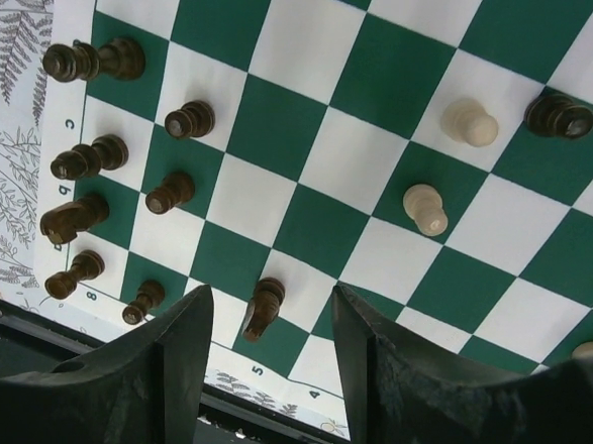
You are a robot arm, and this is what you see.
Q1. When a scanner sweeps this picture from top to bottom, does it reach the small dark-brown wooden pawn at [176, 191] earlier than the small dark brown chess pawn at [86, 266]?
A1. yes

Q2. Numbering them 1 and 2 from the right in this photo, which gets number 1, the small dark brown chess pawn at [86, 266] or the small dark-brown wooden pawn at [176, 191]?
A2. the small dark-brown wooden pawn

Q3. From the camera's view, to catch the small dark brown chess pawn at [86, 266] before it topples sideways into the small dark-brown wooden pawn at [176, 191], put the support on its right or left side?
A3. right

